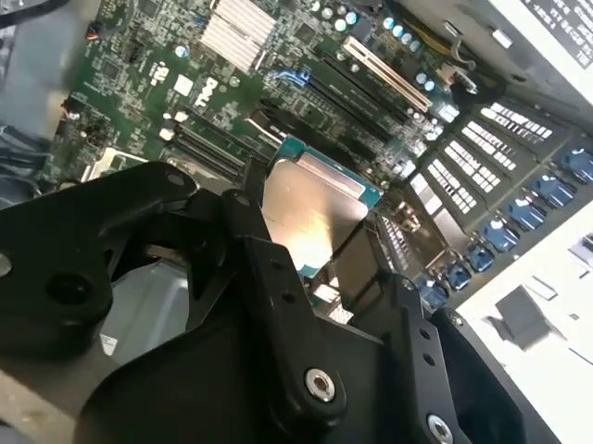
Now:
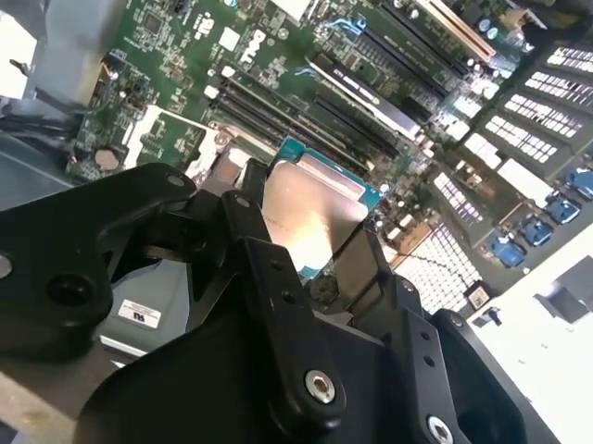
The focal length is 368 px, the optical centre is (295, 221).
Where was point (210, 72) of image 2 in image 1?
[166, 115]
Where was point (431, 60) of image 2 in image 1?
[375, 107]
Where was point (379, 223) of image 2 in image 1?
hidden
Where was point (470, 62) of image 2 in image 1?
[409, 111]
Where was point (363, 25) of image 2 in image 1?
[307, 77]
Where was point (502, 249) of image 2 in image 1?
[428, 292]
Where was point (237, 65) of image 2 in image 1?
[192, 108]
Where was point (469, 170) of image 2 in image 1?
[408, 211]
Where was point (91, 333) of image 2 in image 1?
on the gripper
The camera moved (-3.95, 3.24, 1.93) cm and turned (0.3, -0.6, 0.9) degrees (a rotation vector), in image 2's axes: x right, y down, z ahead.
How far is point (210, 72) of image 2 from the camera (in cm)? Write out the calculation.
In image 1: (166, 115)
Lens distortion: small
Corrected for the turn = (166, 115) rotated by (-0.3, 0.6, -0.9) degrees = (169, 119)
Shift in y = 119 - 72 = 47 px
Pixels from centre = 119 - 221 = -102 px
Depth = (focal length * move down - pixels from centre * move ahead) / shift = (368 * 3.24 - (-102) * 1.93) / 47 = (1192.32 - (-196.86)) / 47 = 1389.18 / 47 = 29.6 cm
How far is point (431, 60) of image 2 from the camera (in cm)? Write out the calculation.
In image 1: (375, 107)
Lens distortion: small
Corrected for the turn = (375, 107) rotated by (-0.3, 0.6, -0.9) degrees = (377, 108)
Shift in x = 377 - 431 = -54 px
Pixels from centre = 377 - 295 = 82 px
Depth = (focal length * move right - pixels from centre * move ahead) / shift = (368 * (-3.95) - 82 * 1.93) / (-54) = (-1453.6 - 158.26) / (-54) = -1611.86 / (-54) = 29.8 cm
